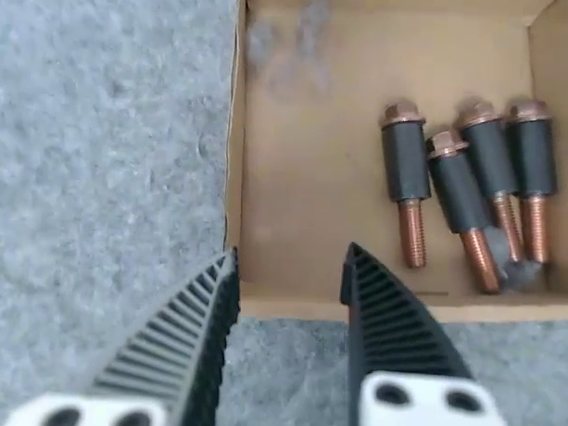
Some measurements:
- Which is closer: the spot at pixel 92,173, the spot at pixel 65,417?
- The spot at pixel 65,417.
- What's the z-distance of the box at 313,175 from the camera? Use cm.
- Roughly 22.8 centimeters.
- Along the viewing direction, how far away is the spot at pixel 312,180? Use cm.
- Roughly 22.8 centimeters.
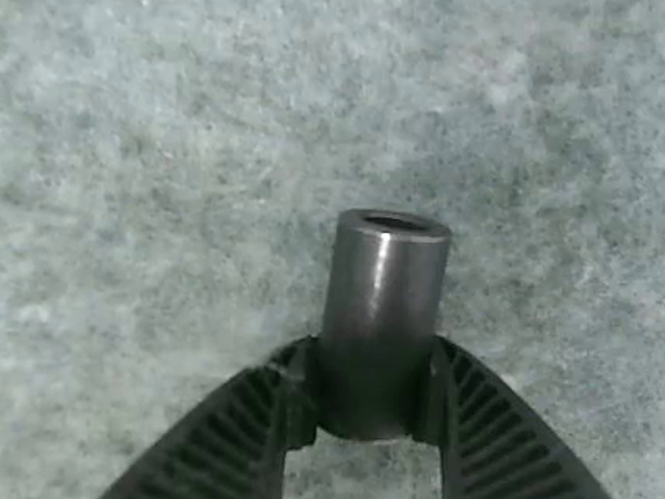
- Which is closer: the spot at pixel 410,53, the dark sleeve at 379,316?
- The dark sleeve at 379,316.
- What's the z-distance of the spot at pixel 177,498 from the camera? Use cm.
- Roughly 9.1 centimeters.
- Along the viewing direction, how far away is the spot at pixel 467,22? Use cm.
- Roughly 13.9 centimeters.
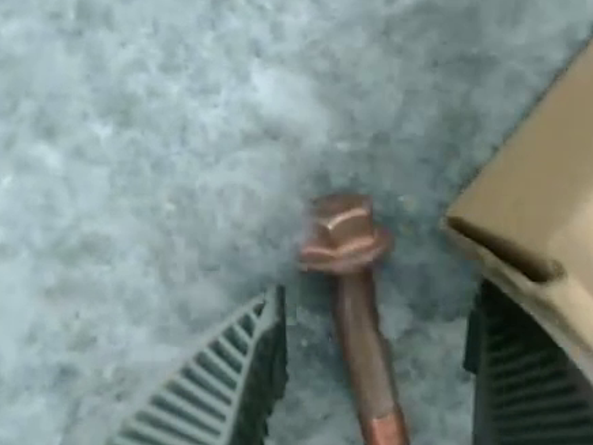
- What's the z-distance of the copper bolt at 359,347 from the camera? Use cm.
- Roughly 12.3 centimeters.
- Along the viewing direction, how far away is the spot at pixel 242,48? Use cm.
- Roughly 11.9 centimeters.
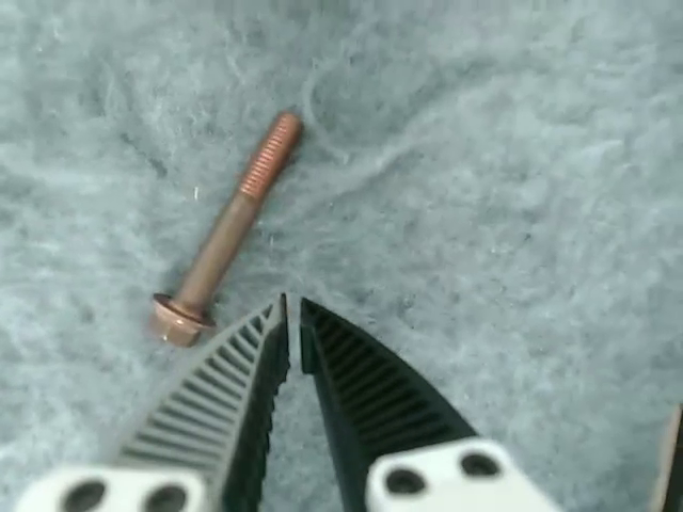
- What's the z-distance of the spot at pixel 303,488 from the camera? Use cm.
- Roughly 15.5 centimeters.
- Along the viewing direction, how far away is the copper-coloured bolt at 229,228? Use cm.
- Roughly 14.6 centimeters.
